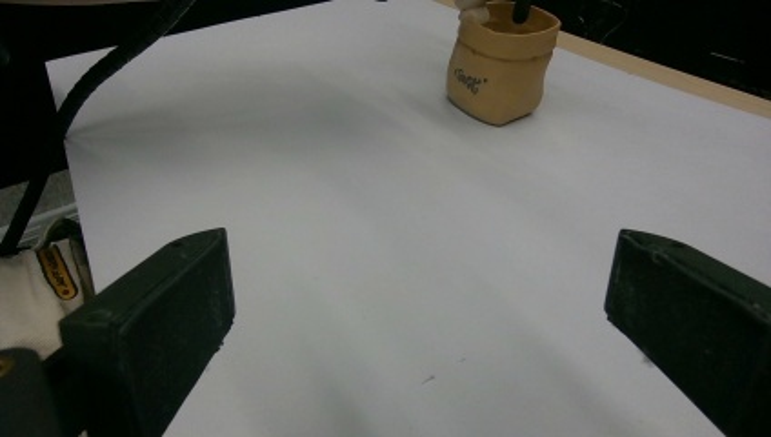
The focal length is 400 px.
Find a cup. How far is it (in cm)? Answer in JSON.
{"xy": [500, 60], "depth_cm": 29.7}
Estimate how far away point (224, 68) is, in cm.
42.5
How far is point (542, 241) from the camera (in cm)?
24.1
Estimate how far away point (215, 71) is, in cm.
41.8
